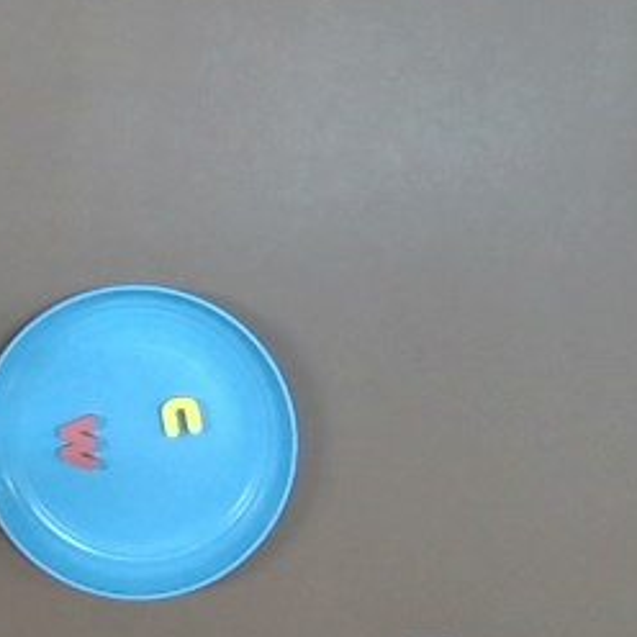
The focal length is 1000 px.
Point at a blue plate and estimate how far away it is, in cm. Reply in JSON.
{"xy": [137, 440], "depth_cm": 62.9}
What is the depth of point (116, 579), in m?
0.627
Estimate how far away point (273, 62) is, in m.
0.613
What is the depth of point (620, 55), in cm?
60.8
